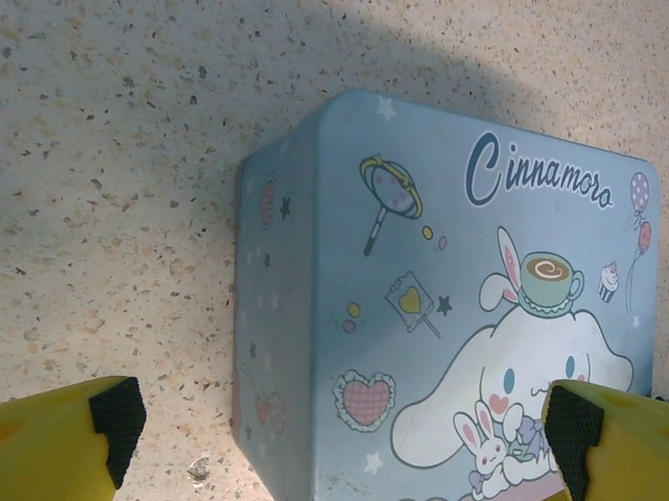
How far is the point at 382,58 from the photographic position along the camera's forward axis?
197 mm

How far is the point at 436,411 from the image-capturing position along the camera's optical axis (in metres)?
0.115

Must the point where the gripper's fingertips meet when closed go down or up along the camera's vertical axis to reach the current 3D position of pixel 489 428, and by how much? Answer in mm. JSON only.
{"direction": "down", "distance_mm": 22}

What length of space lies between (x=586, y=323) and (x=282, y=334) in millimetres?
117

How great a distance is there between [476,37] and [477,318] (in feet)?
0.597

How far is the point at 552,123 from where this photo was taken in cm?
26.8

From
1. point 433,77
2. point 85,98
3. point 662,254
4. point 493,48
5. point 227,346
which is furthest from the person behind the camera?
point 662,254

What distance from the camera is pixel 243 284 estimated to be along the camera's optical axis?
15.2 centimetres

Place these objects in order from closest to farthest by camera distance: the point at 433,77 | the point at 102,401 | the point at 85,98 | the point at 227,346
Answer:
the point at 102,401 < the point at 85,98 < the point at 227,346 < the point at 433,77

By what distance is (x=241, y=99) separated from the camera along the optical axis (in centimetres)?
16.3

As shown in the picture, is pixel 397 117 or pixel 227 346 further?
pixel 227 346

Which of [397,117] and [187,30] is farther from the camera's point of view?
[187,30]

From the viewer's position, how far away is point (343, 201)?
0.101 m

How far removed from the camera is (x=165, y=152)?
5.87 inches

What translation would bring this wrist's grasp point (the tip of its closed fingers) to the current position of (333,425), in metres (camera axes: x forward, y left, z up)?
(0.005, 0.001, -0.008)

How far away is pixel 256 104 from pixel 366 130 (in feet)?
0.261

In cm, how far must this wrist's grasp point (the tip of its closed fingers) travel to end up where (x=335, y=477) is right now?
2.2

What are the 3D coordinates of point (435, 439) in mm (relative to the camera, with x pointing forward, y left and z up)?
(116, -29, -54)

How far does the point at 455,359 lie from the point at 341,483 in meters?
0.047

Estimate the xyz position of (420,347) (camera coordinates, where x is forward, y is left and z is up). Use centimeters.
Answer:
(11.2, -2.4, -2.7)

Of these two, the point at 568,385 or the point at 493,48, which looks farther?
the point at 493,48

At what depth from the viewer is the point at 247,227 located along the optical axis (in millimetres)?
150

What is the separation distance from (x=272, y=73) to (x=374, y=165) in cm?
9.0

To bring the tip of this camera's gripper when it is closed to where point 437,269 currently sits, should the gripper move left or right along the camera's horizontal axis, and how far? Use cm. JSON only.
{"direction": "right", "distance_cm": 2.8}

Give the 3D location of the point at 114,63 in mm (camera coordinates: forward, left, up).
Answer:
(140, 77, 65)

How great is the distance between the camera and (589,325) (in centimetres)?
15.4

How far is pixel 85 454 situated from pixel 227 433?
9.3cm
